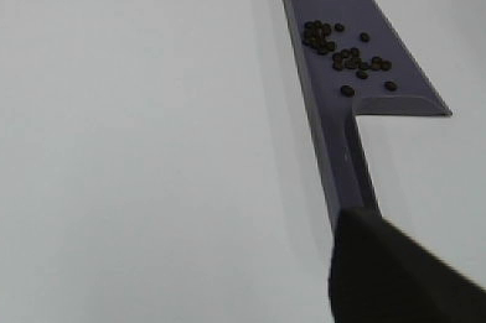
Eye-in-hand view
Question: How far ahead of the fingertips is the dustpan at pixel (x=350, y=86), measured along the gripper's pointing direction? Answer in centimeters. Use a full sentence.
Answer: Moving straight along its axis, the tool tip reaches the level of the dustpan at pixel (x=350, y=86) after 36 centimeters.

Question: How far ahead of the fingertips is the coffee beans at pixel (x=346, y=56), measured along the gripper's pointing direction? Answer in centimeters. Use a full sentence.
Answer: Moving straight along its axis, the tool tip reaches the level of the coffee beans at pixel (x=346, y=56) after 39 centimeters.

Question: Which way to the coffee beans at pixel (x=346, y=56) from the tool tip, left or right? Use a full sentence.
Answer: Aligning the TCP with the coffee beans at pixel (x=346, y=56) requires a shift to the right.

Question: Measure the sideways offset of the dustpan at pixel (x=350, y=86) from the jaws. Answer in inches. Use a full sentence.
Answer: The left/right displacement of the dustpan at pixel (x=350, y=86) relative to the tool tip is 6 inches to the right.

